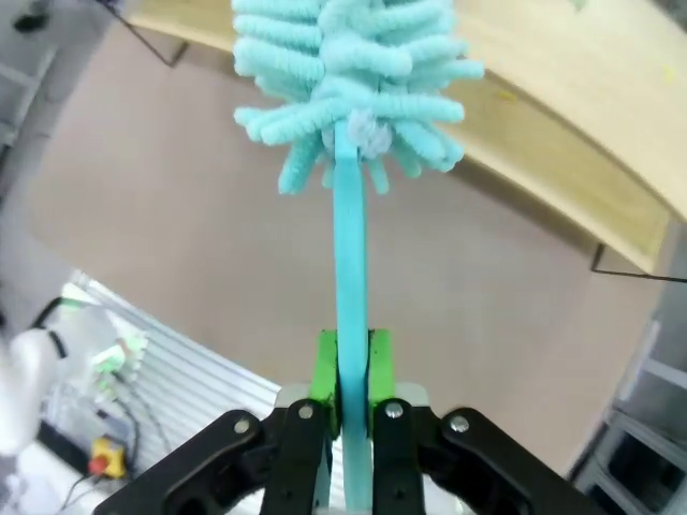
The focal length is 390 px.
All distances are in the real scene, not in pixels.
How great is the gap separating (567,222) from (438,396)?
0.35 meters

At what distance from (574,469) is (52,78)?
331.2 centimetres

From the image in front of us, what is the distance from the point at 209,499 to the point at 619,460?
186.4 cm

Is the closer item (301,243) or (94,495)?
(301,243)

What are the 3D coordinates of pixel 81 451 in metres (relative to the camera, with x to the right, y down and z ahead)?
(-0.681, 0.484, 0.761)

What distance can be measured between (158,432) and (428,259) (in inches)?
27.36

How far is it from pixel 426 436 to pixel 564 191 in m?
0.41

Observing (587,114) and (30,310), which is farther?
(30,310)

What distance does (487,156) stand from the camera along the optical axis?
0.41 m

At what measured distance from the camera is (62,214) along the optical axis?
0.59 m

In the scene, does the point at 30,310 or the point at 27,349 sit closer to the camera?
the point at 27,349

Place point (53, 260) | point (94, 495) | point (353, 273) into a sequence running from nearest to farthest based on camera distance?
1. point (353, 273)
2. point (94, 495)
3. point (53, 260)

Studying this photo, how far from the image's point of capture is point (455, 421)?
97 mm

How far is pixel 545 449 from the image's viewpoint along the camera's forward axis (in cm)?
58.4

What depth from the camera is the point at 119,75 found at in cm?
57.6

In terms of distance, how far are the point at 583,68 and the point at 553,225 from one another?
1.261 feet

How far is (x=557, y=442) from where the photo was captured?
0.58 metres

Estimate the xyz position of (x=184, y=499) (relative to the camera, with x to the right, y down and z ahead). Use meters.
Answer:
(-0.039, 0.058, 0.077)

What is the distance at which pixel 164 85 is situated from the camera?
0.57m

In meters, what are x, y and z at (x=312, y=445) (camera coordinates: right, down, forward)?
(-0.007, 0.045, 0.090)

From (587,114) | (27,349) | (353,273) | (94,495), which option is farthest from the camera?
(94,495)

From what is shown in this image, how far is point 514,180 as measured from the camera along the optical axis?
407mm

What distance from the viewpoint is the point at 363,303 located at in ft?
0.39
